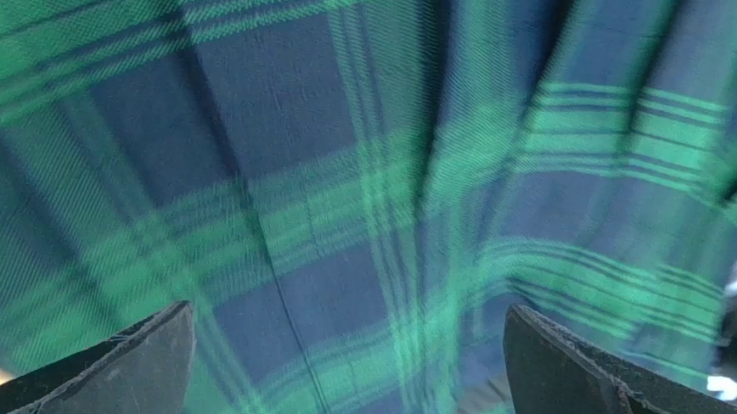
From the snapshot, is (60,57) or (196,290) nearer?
(60,57)

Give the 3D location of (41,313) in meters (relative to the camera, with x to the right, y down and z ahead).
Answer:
(-0.112, 0.036, 0.182)

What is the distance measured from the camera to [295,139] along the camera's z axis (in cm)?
21.2

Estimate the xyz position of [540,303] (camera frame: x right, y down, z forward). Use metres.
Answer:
(0.102, 0.058, 0.327)

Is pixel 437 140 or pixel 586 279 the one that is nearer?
pixel 437 140

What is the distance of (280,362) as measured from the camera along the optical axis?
0.24 metres

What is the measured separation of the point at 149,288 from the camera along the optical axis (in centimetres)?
20.1

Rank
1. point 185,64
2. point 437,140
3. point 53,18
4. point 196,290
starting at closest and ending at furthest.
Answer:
1. point 53,18
2. point 185,64
3. point 196,290
4. point 437,140

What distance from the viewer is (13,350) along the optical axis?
0.18m

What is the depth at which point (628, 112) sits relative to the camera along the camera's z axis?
0.967ft

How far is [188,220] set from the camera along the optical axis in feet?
0.66

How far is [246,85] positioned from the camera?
0.640 feet

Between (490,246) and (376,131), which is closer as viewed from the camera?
(376,131)

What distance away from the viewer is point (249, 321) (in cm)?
22.9

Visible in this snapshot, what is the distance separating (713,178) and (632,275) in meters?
0.07

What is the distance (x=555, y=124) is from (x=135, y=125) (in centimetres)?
19.4

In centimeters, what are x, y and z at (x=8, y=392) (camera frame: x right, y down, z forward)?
(-5.7, 2.9, 8.2)

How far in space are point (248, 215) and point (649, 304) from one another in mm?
274

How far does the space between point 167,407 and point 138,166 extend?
3.61 inches

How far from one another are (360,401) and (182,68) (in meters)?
0.18

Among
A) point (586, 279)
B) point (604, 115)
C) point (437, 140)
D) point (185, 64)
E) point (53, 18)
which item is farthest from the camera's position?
point (586, 279)

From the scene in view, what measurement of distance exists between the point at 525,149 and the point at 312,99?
0.387 ft

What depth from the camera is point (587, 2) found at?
0.837ft
